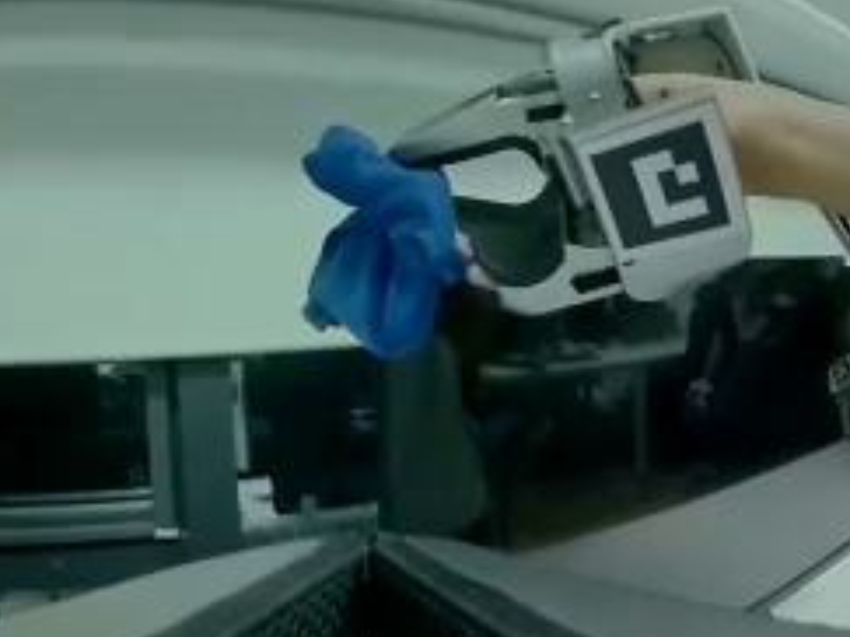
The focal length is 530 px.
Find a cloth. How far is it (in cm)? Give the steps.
Position in the image: (379, 246)
Edge pixels: (385, 150), (389, 353)
Size in the image = sqrt((389 - 385)^2 + (353 - 150)^2) = 203 px
Real size: about 10.6 cm
Depth = focal length * real size / size in the image = 530 * 10.6 / 203 = 27.7 cm
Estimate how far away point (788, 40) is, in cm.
102.4
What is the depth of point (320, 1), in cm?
83.0
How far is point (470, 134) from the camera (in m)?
0.266
